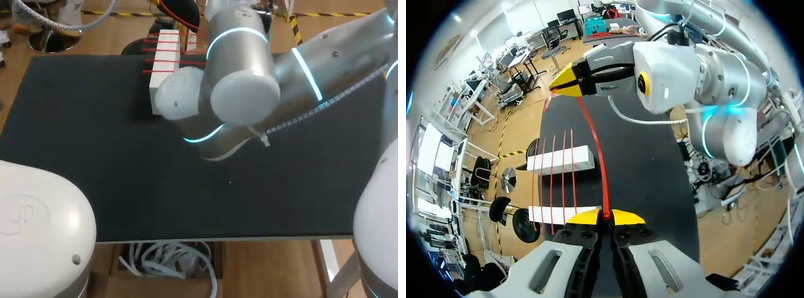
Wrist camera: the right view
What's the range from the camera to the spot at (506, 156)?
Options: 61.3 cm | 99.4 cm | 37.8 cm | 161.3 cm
161.3 cm
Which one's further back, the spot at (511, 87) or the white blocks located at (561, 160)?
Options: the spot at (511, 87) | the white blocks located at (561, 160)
the spot at (511, 87)
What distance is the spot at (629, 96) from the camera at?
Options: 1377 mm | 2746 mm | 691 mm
691 mm
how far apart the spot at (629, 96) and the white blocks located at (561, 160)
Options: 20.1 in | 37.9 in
20.1 in
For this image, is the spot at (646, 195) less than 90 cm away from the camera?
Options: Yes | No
Yes
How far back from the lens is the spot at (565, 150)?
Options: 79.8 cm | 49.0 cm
49.0 cm
